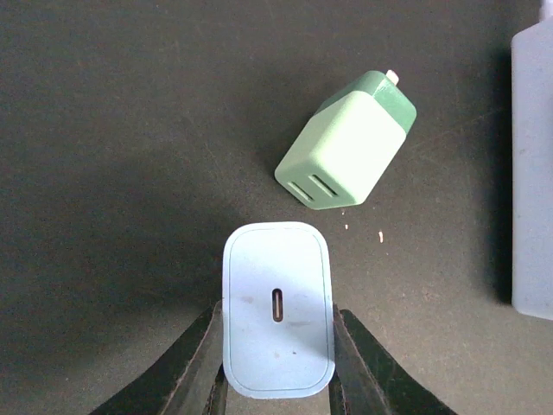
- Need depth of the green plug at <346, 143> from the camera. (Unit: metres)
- 0.114 metres.
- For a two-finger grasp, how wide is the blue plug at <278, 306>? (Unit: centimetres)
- 2.8 centimetres.
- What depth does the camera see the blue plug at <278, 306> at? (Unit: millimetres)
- 87 millimetres.
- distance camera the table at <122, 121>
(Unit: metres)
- 0.123 metres.
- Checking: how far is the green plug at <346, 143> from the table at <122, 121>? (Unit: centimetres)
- 8.1 centimetres.
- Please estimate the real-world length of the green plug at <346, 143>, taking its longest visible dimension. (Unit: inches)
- 2.3 inches.
